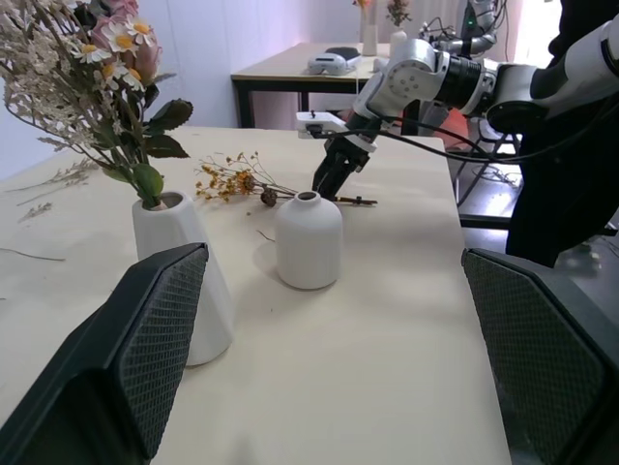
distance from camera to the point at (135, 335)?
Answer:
Approximately 0.063 metres.
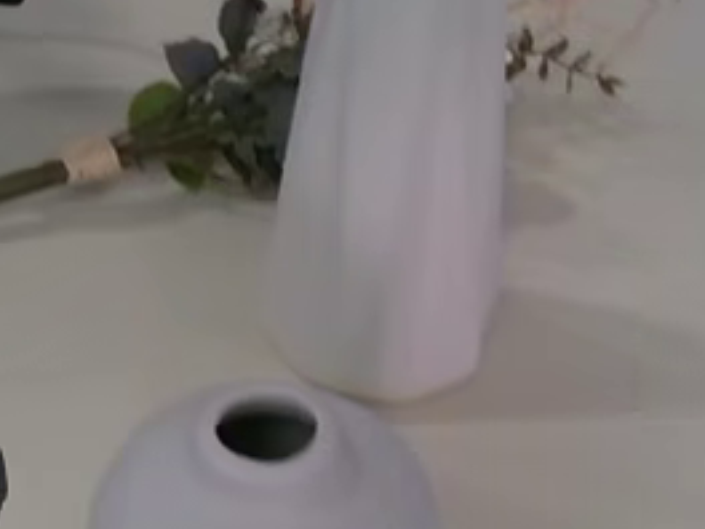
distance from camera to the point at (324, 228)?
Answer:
Approximately 0.312 metres.
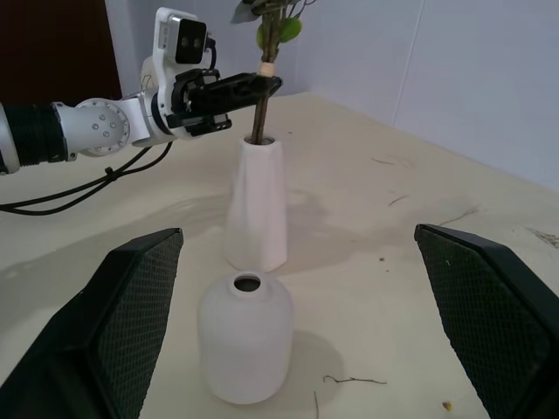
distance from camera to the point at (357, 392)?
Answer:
Approximately 0.272 metres.
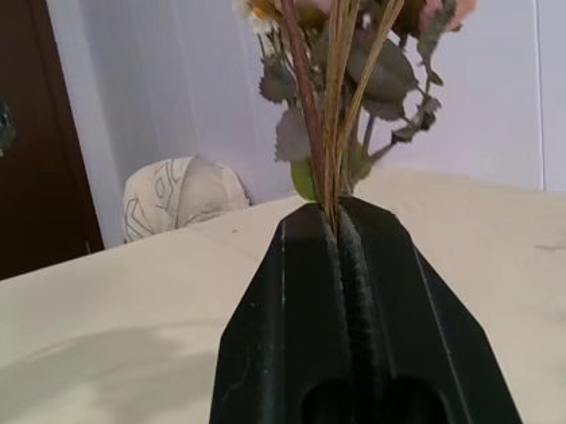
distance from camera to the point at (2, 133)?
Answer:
Approximately 0.266 metres.
